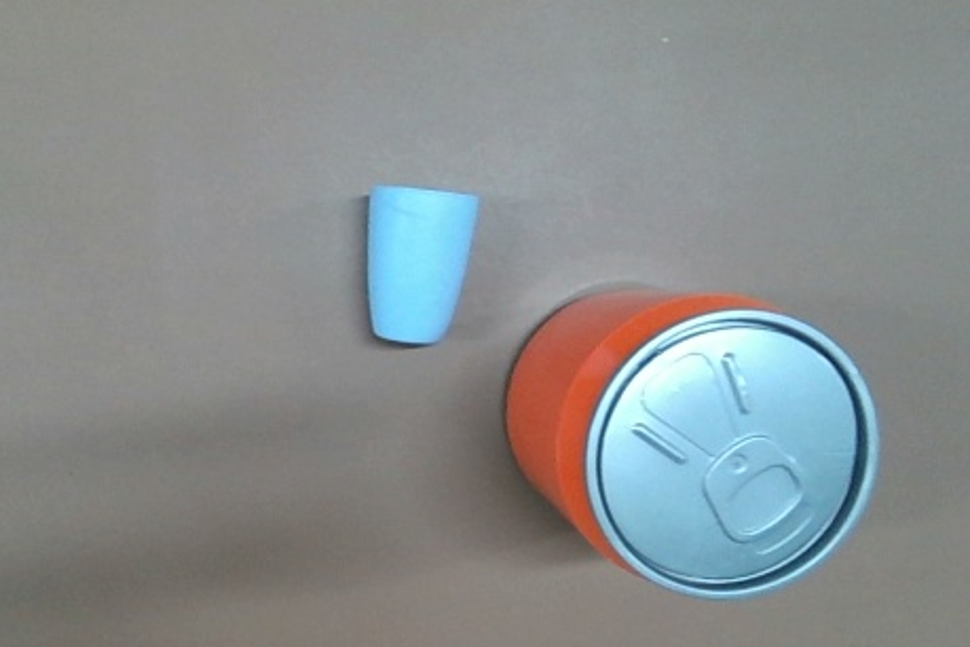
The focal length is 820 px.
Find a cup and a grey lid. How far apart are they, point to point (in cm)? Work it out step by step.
Cup: at (417, 265), depth ≈ 57.4 cm
Grey lid: at (728, 451), depth ≈ 45.1 cm
Offset in the image plane ≈ 21.0 cm
Depth offset = 57.4 − 45.1 = 12.3 cm
Straight-line distance = √(offset in the image plane² + depth offset²) = √(21.0² + 12.3²) = 24.3 cm
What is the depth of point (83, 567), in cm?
67.3
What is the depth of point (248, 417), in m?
0.650
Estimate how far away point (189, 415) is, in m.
0.649
